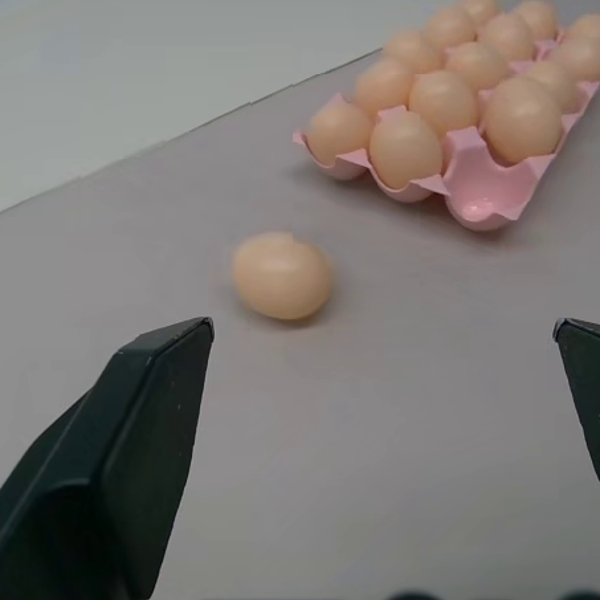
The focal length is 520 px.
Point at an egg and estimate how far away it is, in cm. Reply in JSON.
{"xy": [407, 154], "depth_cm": 26.6}
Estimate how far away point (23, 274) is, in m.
0.267
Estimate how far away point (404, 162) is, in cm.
26.7
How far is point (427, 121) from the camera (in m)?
0.290
